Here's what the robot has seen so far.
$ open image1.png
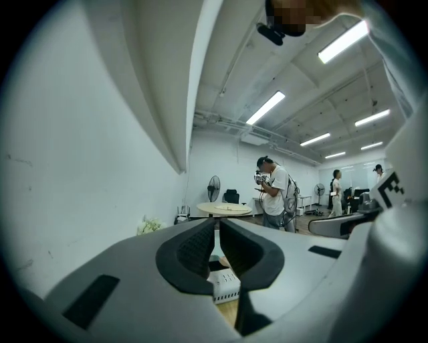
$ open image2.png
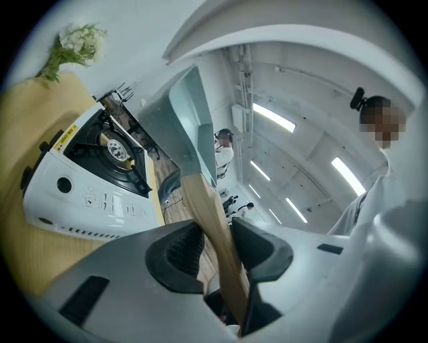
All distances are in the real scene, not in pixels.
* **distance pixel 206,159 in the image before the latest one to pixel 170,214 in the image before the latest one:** 215cm
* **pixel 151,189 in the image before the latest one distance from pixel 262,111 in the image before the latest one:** 247cm
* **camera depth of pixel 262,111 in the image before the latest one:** 195cm
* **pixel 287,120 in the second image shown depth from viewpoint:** 162cm
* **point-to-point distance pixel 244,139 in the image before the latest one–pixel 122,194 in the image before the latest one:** 359cm
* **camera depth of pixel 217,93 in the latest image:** 259cm
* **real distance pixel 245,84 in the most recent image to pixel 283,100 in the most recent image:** 117cm
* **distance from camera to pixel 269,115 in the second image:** 193cm
